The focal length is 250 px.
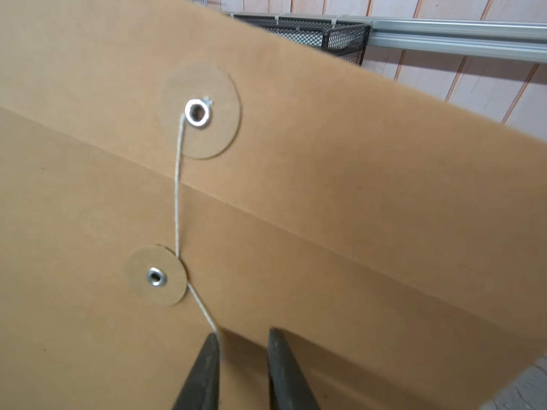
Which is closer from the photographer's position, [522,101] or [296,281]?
[296,281]

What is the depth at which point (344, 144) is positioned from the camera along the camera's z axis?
0.252 ft

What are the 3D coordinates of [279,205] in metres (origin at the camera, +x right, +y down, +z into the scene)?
(0.001, 0.000, 0.083)

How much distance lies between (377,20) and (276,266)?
16.35 inches

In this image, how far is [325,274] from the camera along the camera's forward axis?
90 millimetres

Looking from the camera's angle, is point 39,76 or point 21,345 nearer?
point 39,76

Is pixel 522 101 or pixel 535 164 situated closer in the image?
pixel 535 164

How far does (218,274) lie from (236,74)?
0.210 feet

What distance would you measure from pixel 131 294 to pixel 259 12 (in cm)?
56.7

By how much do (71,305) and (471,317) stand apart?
6.11 inches

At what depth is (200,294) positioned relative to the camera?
96 mm

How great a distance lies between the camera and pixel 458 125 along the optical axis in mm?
74

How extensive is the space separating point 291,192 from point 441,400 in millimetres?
94

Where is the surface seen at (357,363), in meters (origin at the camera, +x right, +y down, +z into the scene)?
(0.031, 0.056, 0.100)

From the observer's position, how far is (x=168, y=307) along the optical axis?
0.324ft

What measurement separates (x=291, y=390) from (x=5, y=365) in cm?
16.1

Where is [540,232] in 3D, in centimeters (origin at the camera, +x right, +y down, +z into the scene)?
(7.5, 0.7, 8.1)

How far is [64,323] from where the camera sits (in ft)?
0.35

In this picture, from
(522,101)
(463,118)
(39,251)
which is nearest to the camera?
(463,118)

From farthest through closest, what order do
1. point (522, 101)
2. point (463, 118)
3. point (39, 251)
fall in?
point (522, 101) → point (39, 251) → point (463, 118)

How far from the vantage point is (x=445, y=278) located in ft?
0.29

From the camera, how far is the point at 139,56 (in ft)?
0.23

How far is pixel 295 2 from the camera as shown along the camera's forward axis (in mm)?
458
